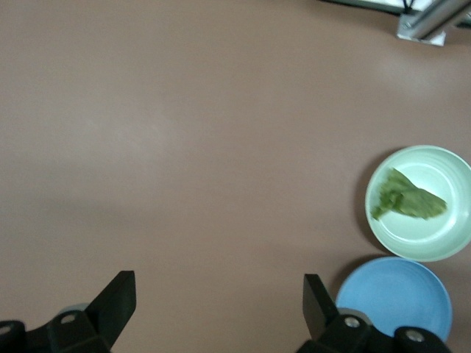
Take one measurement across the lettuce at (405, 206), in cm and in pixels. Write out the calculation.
Real size ~ 9.5 cm
Edge pixels: (379, 189), (425, 219)
Apparent size = sqrt((425 - 379)**2 + (219 - 189)**2) = 55 px
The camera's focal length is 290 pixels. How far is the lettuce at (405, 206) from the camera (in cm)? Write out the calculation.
Distance from the camera = focal length * real size / apparent size = 290 * 9.5 / 55 = 50.1 cm
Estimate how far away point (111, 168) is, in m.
0.51
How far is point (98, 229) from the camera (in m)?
0.52
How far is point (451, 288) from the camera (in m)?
0.51
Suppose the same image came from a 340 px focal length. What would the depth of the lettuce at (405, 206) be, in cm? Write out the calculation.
Distance from the camera = focal length * real size / apparent size = 340 * 9.5 / 55 = 58.7 cm
